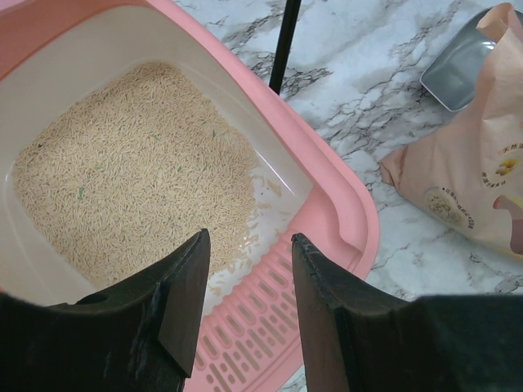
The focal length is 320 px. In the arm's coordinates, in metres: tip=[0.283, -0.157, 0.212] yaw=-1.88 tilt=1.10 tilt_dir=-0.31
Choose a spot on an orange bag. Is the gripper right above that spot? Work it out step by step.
Orange bag: pixel (460, 173)
Spot straight below the gripper: (256, 259)
Gap right in the picture ≈ 0.171 m
Gap up in the picture ≈ 0.065 m
Picture right, in the arm's axes = (cos(yaw), sin(yaw)) = (cos(-1.88), sin(-1.88)) = (-0.304, -0.953)
Picture up, in the arm's axes = (-sin(yaw), cos(yaw)) = (0.953, -0.304)
Move = gap right × picture right + gap up × picture up = 0.171 × (-0.304, -0.953) + 0.065 × (0.953, -0.304) = (0.010, -0.183) m
Goal = tip + move = (0.283, -0.157) + (0.010, -0.183) = (0.293, -0.340) m
Distance to move = √(0.010² + (-0.183)²) = 0.183 m
Lined up (within 0.02 m)? 0.183 ≥ 0.02, so no
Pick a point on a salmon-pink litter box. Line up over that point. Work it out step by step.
Salmon-pink litter box: pixel (64, 48)
Spot straight below the gripper: (256, 259)
Gap right in the picture ≈ -0.184 m
Gap up in the picture ≈ 0.194 m
Picture right, in the arm's axes = (cos(yaw), sin(yaw)) = (cos(-1.88), sin(-1.88)) = (-0.304, -0.953)
Picture up, in the arm's axes = (-sin(yaw), cos(yaw)) = (0.953, -0.304)
Move = gap right × picture right + gap up × picture up = -0.184 × (-0.304, -0.953) + 0.194 × (0.953, -0.304) = (0.241, 0.116) m
Goal = tip + move = (0.283, -0.157) + (0.241, 0.116) = (0.524, -0.041) m
Distance to move = √(0.241² + 0.116²) = 0.267 m
Lined up before moving (within 0.02 m)? 0.267 ≥ 0.02, so no
